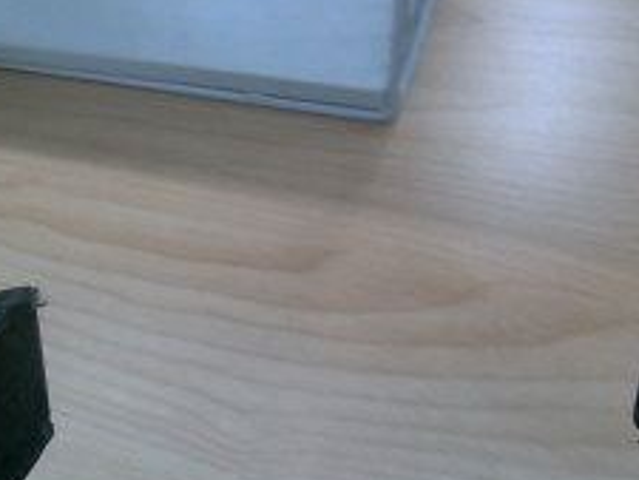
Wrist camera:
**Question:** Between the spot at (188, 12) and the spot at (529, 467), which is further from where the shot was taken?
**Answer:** spot at (188, 12)

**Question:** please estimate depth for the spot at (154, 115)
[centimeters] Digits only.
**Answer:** 27.0

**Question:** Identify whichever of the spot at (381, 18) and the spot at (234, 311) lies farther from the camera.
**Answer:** spot at (381, 18)

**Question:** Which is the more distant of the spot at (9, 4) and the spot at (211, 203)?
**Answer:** spot at (9, 4)

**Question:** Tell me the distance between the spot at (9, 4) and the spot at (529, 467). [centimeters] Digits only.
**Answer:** 31.6

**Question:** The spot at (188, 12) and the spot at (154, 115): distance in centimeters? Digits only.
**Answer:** 6.0

